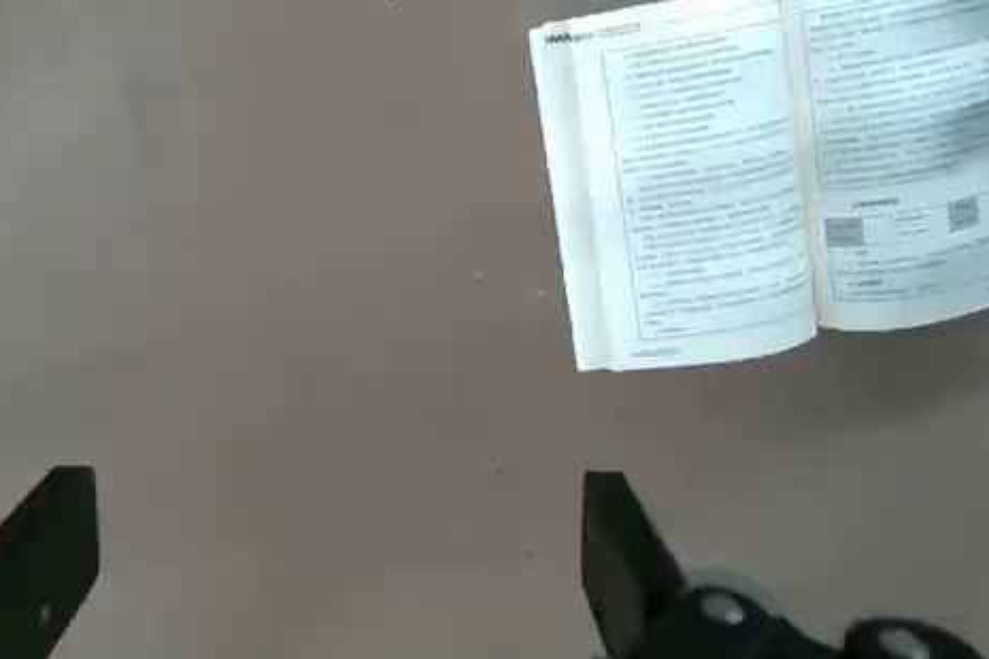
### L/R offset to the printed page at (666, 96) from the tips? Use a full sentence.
Centering the tool tip on the printed page at (666, 96) calls for a sideways translation of 17.5cm right.

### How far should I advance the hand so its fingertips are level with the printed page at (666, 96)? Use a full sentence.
Counting only the direction the gripper points, the printed page at (666, 96) is ahead of the jaw tips by 37.3cm.

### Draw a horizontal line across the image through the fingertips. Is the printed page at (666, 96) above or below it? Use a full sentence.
In the image, the printed page at (666, 96) is above the fingertips.

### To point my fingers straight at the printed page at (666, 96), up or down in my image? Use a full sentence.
For the fingers to point right at the printed page at (666, 96), the wrist-cam view says move up.

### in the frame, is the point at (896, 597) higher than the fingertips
No.

